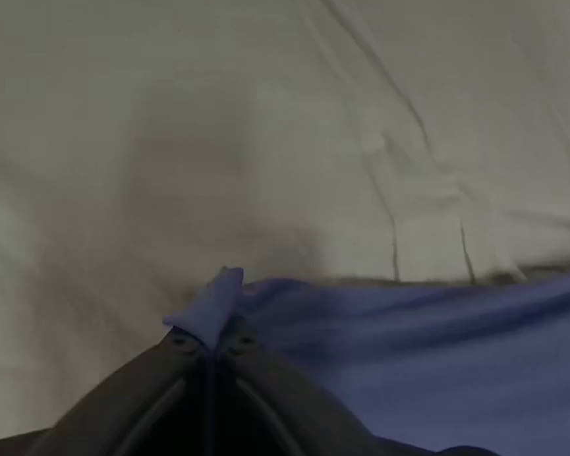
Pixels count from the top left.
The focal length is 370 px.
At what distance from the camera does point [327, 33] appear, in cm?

Around 18.3 centimetres

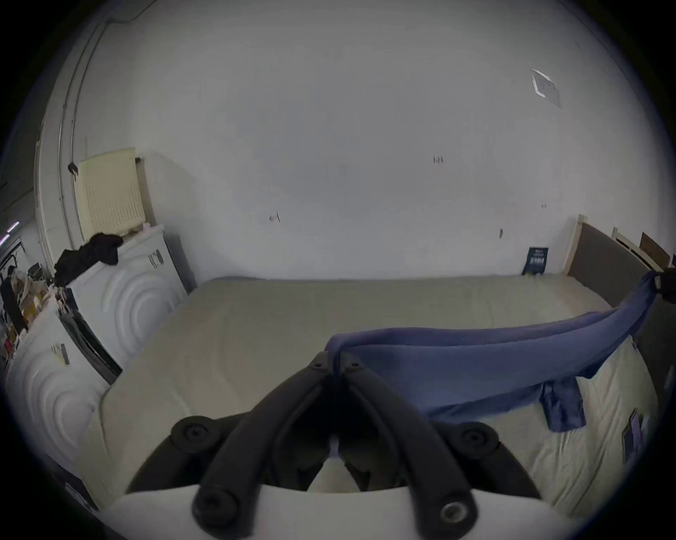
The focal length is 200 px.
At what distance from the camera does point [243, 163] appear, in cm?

Around 66.7 centimetres

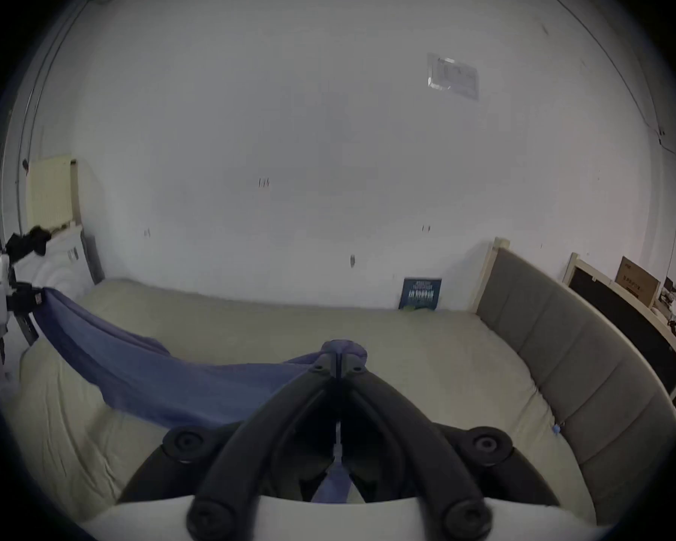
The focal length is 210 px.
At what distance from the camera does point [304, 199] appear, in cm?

Around 70.5 centimetres

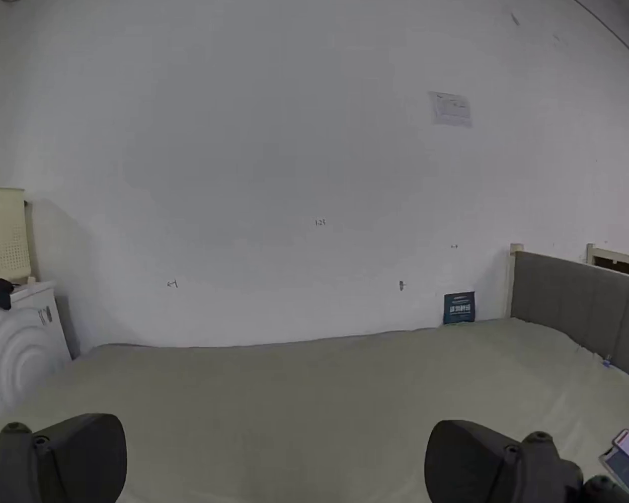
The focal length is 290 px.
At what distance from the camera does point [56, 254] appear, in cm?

Around 101.5 centimetres

